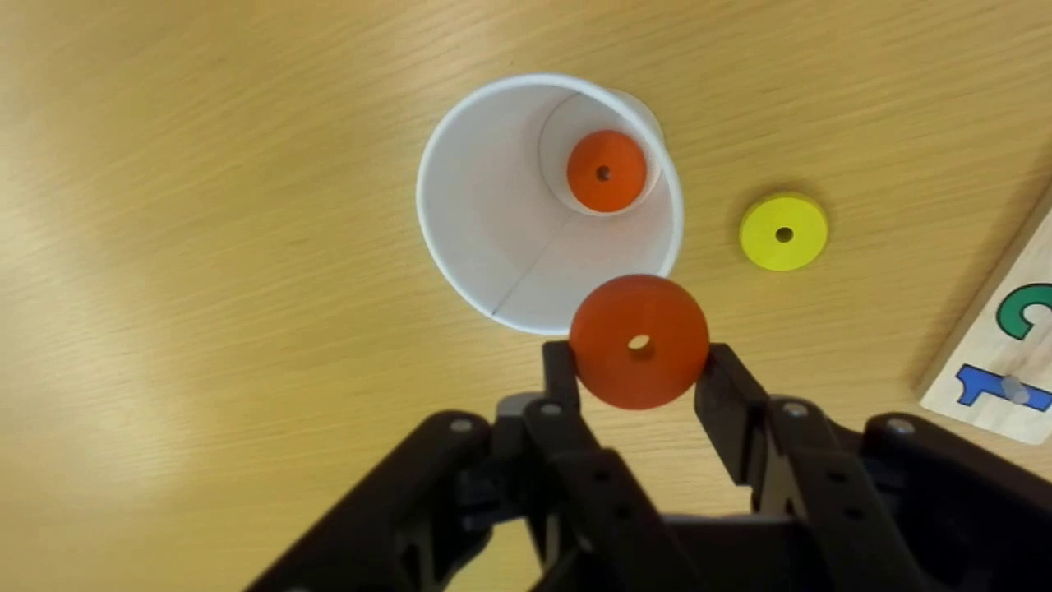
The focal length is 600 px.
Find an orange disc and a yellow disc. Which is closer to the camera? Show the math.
Orange disc: pixel (639, 316), depth: about 16.0 cm
Yellow disc: pixel (764, 231), depth: about 27.5 cm
Comparison: 16.0 < 27.5
Closer to the camera: orange disc
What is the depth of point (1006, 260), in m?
0.25
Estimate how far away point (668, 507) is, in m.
0.37
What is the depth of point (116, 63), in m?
0.35
